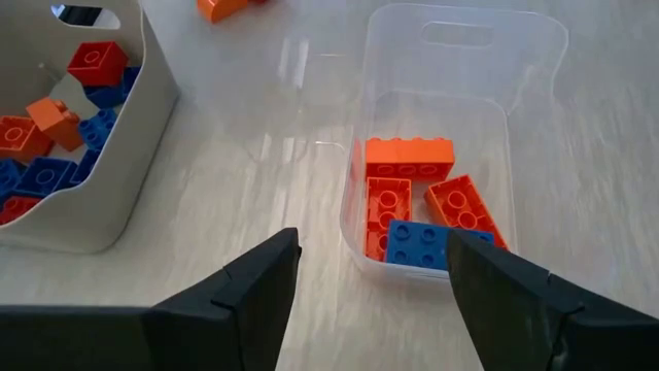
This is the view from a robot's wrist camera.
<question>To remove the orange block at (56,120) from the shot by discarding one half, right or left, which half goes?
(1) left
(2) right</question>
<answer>(1) left</answer>
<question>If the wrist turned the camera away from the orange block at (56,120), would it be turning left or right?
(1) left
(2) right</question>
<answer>(2) right</answer>
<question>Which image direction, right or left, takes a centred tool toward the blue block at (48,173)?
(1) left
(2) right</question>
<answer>(1) left</answer>
